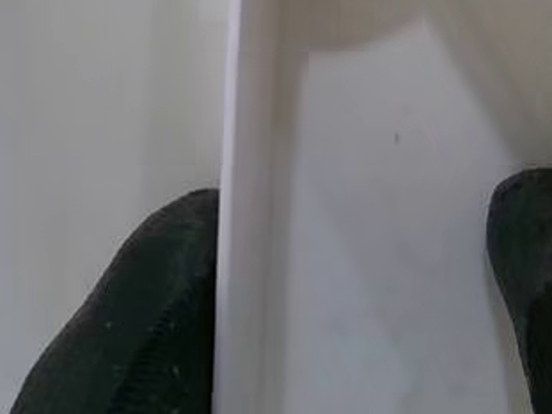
Prompt: Estimate, in the real 3D scene, the distance from pixel (x=519, y=166) to the thin rib at (x=247, y=66). Give it in cm. Return JSON.
Response: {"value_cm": 4.2}

Prompt: What's the distance from my viewpoint to pixel (x=277, y=123) (cm)? Return JSON.
Response: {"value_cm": 10.3}

Prompt: I'd like to know the distance between pixel (x=55, y=139) and pixel (x=277, y=123). Give it in cm. Return JSON.
Response: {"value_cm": 3.2}

Prompt: What distance is pixel (x=519, y=166) from the camera at (cm)? Return JSON.
Response: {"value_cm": 10.1}

Prompt: Estimate how far from the lens the thin rib at (x=247, y=66) is. Give it in cm. Return JSON.
Response: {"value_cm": 8.8}

Prompt: Find out if pixel (x=55, y=139) is farther than 6 cm from the camera
Return JSON.
Response: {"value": true}

